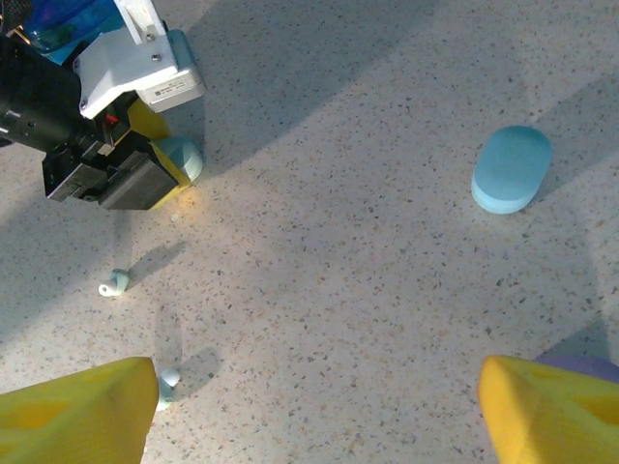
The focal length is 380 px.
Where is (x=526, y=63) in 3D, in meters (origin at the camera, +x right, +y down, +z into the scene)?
(0.171, -0.137, 0.297)

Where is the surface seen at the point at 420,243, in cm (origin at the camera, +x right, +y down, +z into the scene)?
(7.5, 0.5, 25.9)

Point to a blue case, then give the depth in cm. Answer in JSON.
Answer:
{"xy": [513, 167], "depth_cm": 23.7}

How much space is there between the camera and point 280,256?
282 mm

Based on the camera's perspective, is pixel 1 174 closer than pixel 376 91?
No

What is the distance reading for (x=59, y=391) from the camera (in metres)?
0.072

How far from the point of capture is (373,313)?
9.72 inches

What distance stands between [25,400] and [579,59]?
37.5 cm

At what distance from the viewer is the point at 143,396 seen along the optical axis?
88 mm

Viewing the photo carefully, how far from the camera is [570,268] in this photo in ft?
0.747

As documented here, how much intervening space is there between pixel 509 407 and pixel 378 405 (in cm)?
15.7

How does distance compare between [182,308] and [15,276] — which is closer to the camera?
[182,308]

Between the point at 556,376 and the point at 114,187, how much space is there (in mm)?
277

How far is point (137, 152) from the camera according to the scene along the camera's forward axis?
25.9 cm

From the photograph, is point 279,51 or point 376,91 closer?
point 376,91

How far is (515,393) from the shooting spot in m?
0.078

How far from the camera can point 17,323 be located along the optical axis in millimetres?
321

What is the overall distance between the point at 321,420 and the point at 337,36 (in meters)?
0.336

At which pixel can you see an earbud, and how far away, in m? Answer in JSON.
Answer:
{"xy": [114, 282], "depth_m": 0.293}
